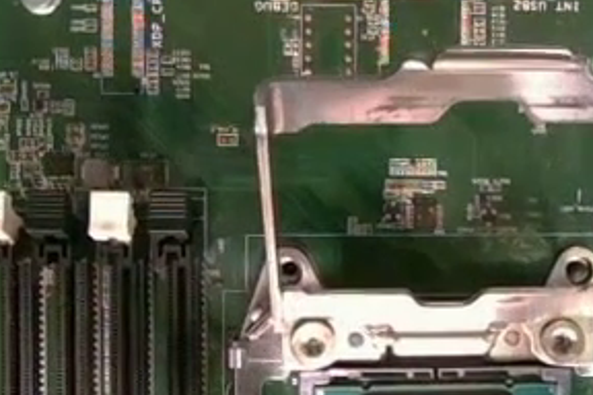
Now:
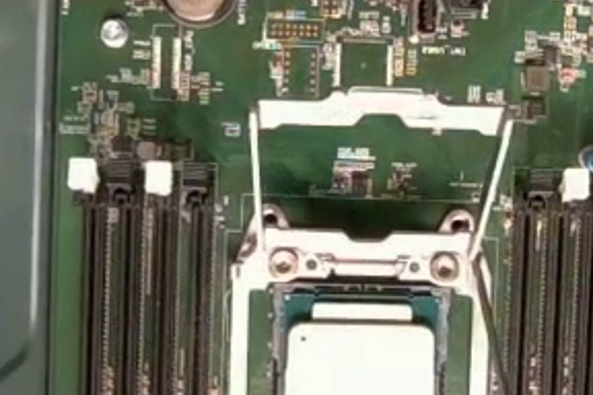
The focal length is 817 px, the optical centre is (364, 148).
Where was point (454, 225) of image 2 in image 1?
[569, 270]
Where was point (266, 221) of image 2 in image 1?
[284, 274]
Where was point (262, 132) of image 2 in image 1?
[275, 138]
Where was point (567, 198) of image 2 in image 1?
out of view
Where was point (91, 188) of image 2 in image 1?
[7, 235]
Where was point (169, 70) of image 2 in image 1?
[128, 49]
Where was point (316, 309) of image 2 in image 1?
out of view
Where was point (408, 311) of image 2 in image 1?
out of view
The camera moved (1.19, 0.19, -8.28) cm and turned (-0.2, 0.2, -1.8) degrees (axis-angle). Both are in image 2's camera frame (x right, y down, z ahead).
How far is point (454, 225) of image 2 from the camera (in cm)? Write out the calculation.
Match in image 1: (569, 270)
Lens distortion: small
Without the rotation = (569, 270) rotated by (0.2, -0.2, 1.8) degrees = (562, 273)
Shift in x = 562 - 454 = 108 px
Pixels from centre = 562 - 364 = 198 px
Depth = (focal length · move right - pixels from centre · move ahead) / shift = (817 · 1.19 - 198 · (-8.28)) / 108 = (972.23 - (-1639.44)) / 108 = 2611.67 / 108 = 24.2 cm
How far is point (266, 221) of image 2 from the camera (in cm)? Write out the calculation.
Match in image 1: (284, 274)
Lens distortion: small
Without the rotation = (284, 274) rotated by (0.2, -0.2, 1.8) degrees = (277, 269)
Shift in y = 269 - 221 = 48 px
Pixels from centre = 269 - 148 = 121 px
Depth = (focal length · move down - pixels from centre · move ahead) / shift = (817 · 0.19 - 121 · (-8.28)) / 48 = (155.23 - (-1001.88)) / 48 = 1157.11 / 48 = 24.1 cm
